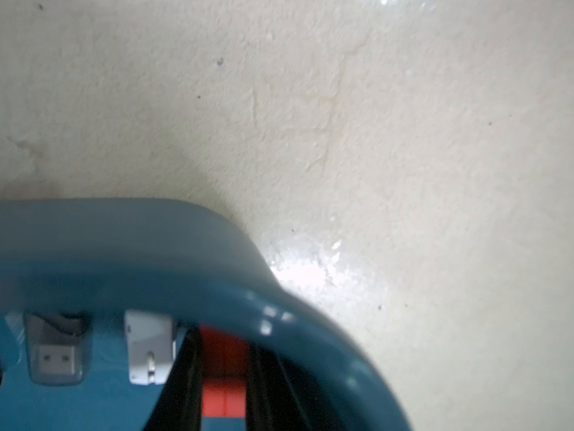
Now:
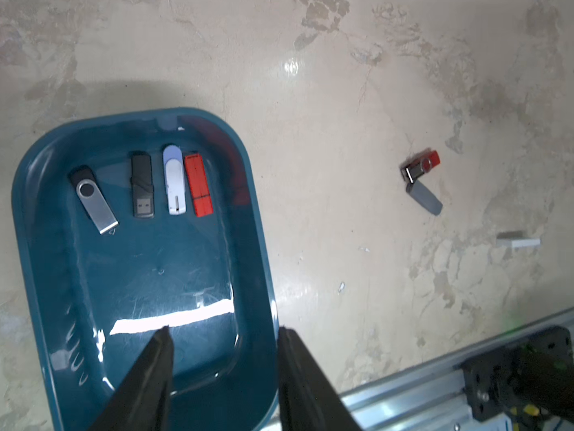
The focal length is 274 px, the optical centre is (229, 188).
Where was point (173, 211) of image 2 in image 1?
[139, 378]
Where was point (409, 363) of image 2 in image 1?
out of view
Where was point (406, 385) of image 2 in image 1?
out of view
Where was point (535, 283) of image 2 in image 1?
out of view
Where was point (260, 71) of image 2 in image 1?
[478, 4]
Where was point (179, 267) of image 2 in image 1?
out of view
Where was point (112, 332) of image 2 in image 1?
out of view
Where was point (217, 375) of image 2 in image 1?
out of view
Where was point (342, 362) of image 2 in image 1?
out of view
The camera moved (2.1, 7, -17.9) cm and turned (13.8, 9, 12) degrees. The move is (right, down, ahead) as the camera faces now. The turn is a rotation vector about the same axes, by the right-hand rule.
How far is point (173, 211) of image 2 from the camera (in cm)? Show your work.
Same point in image 1: (139, 378)
Lens distortion: small, but non-square pixels can throw off triangulation
Estimated depth ≈ 25.2 cm
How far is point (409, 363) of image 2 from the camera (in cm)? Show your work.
Same point in image 1: out of view, so can't triangulate
Estimated depth ≈ 33.5 cm
